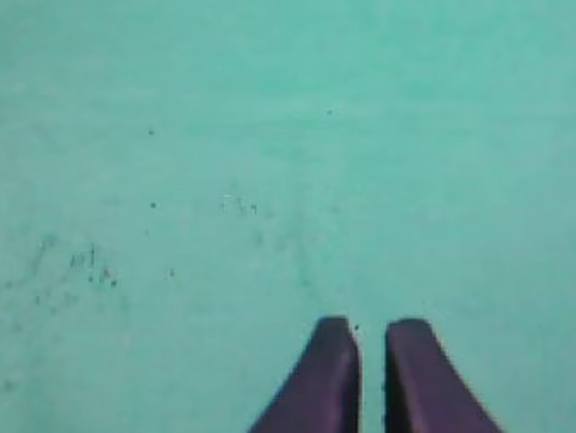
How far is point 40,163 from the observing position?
398mm

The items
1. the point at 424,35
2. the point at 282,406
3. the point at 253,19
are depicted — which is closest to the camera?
the point at 282,406

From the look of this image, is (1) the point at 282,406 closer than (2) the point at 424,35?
Yes

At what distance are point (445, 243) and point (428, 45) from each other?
14.6cm

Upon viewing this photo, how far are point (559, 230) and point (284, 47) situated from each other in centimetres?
19.2

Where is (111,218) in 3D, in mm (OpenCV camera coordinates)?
(-73, 0, 363)

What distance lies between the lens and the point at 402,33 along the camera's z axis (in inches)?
17.35

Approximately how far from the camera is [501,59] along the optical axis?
1.349 ft

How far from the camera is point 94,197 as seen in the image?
37.5 cm

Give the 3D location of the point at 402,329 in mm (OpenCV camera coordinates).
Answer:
(15, 15, 112)

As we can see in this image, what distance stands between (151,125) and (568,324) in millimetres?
218

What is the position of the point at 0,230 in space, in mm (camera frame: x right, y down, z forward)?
(-119, 5, 368)

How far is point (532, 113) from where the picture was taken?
376 millimetres

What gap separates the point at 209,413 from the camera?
0.285m

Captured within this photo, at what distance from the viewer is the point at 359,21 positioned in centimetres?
45.5

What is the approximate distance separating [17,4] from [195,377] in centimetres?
32.1

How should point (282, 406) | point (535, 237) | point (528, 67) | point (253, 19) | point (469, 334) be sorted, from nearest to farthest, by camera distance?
1. point (282, 406)
2. point (469, 334)
3. point (535, 237)
4. point (528, 67)
5. point (253, 19)

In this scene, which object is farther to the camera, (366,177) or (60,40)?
(60,40)

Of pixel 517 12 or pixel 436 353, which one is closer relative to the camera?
pixel 436 353

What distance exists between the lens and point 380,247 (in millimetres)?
327

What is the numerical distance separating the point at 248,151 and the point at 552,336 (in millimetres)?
163

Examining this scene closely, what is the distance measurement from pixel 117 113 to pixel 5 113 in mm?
58

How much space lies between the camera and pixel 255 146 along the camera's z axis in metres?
0.386
